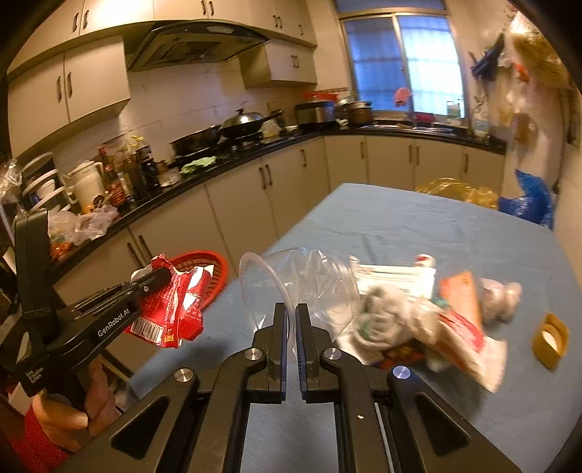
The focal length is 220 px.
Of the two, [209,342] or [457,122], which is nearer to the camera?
[209,342]

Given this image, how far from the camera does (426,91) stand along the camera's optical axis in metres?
1.350

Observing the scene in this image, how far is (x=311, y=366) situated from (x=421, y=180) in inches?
66.41

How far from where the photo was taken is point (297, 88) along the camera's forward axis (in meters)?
1.929

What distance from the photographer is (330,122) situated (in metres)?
1.586

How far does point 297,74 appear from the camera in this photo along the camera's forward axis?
152.3cm

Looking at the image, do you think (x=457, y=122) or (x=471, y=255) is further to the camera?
(x=457, y=122)

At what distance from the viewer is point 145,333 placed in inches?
6.32

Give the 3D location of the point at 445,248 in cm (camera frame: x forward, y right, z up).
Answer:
(32.8, 28.7, 0.5)

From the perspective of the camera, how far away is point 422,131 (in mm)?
1186

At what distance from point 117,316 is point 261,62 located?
1.891m

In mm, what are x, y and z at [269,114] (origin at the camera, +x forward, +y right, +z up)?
(1807, -160, 1288)

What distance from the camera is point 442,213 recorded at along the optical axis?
0.423 metres

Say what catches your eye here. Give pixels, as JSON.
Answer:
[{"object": "clear cup", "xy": [302, 287]}]

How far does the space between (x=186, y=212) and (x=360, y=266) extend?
2.644ft

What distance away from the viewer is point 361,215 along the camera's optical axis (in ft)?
1.528

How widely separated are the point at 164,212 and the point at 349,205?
69.9cm

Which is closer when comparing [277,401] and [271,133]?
[277,401]
